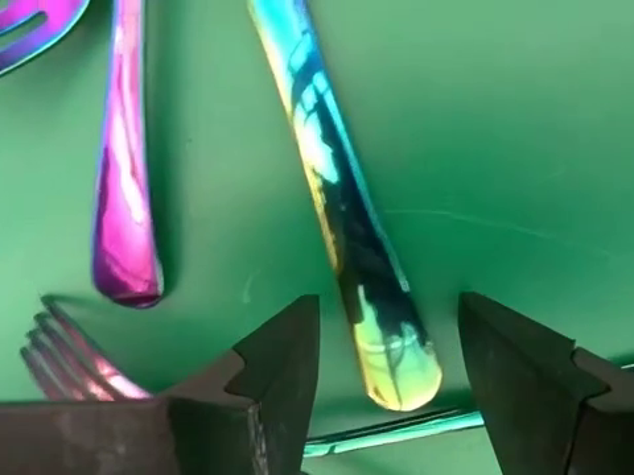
What distance is the pink handle seen at (126, 198) from the camera at (metres)? Return JSON. -> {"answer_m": 0.111}
Checking: how far is the spot at pixel (181, 40) from my camera right now (metres)? Return JSON. -> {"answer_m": 0.105}
How far is it from the spot at pixel (1, 75) over to the pink handle seen at (126, 198) (metres)? Return JSON. -> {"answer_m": 0.041}
Distance from the spot at pixel (256, 23) to the spot at pixel (161, 164) (metres)? Return JSON. -> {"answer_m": 0.042}
depth from camera for the spot at pixel (161, 164)
[metres] Return JSON. -> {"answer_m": 0.113}
